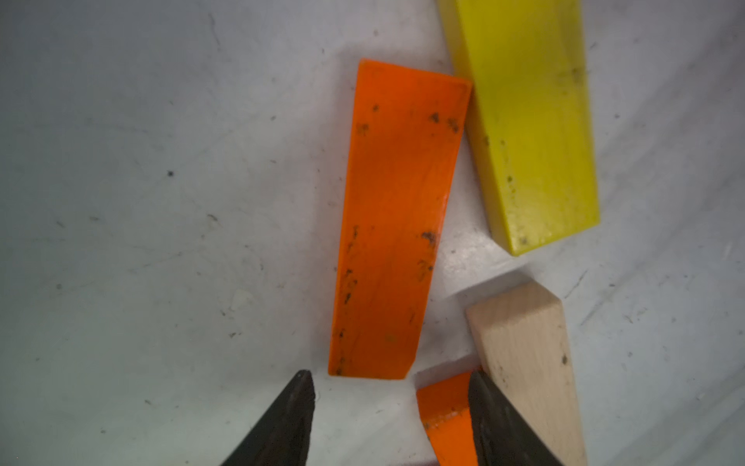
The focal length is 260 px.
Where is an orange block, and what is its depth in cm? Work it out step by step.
Pixel: (395, 225)
Edge pixels: (356, 377), (416, 69)
Span in the image = sqrt((416 - 356)**2 + (377 - 69)**2) = 314 px
True span ~ 8.9 cm
Distance = focal length * true span / span in the image = 260 * 8.9 / 314 = 7.4 cm
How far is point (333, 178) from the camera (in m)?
0.081
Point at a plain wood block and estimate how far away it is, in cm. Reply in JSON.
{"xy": [527, 355], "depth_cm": 9.1}
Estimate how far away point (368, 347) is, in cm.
8.7
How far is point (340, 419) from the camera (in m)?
0.111
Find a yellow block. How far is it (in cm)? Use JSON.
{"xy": [527, 121], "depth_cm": 6.9}
